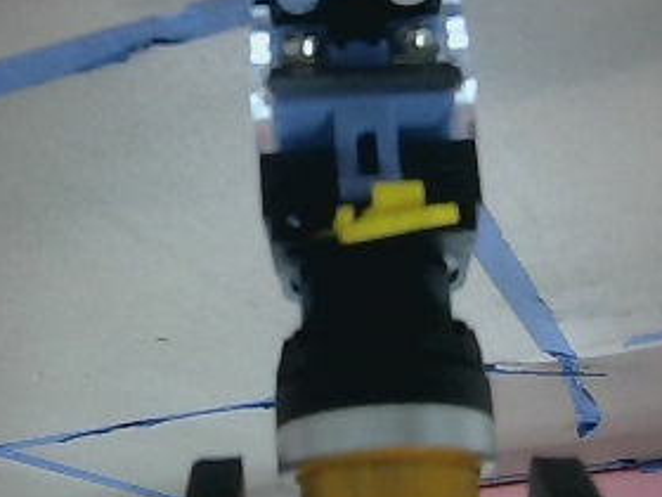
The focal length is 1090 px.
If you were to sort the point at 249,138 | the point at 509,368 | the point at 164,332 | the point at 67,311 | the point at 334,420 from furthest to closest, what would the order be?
the point at 509,368
the point at 164,332
the point at 67,311
the point at 249,138
the point at 334,420

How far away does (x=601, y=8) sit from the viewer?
0.173 m

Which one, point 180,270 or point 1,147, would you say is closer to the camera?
point 1,147

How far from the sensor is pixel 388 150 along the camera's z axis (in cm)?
14.8

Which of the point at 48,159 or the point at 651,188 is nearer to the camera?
the point at 48,159

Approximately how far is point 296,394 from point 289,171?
0.100ft

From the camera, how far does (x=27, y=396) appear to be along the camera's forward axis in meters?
0.348

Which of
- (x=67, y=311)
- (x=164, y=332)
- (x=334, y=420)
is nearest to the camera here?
(x=334, y=420)

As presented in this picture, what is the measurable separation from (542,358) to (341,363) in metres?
0.233

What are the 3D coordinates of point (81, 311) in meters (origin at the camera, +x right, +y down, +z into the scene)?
(-0.065, 0.016, 0.282)

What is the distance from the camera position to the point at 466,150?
14.9 centimetres

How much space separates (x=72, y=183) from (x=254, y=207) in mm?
39

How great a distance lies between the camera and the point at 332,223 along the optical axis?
14.6 cm

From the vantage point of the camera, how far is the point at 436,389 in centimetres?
13.7

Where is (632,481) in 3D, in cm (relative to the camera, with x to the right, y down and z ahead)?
(15.1, 11.7, 55.5)

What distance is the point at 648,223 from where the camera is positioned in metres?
0.258

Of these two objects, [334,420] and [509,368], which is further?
[509,368]

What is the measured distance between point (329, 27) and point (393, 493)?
2.60 inches

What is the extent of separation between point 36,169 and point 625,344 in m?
0.211

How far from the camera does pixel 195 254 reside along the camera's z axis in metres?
0.254

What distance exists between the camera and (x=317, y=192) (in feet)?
0.485

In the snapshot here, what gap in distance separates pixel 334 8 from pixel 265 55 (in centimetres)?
1.2

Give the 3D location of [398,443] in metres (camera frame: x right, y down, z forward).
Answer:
(0.008, 0.024, 0.133)
